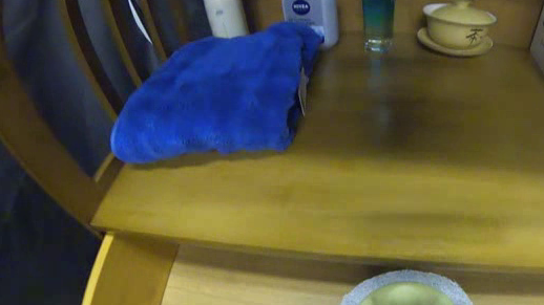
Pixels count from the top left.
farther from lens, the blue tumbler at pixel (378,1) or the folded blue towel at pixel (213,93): The blue tumbler
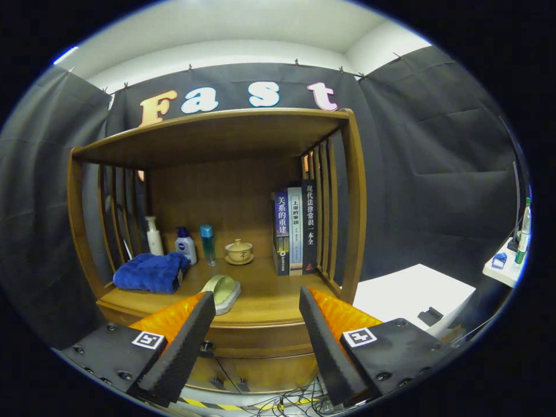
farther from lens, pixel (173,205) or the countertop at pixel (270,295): Pixel (173,205)
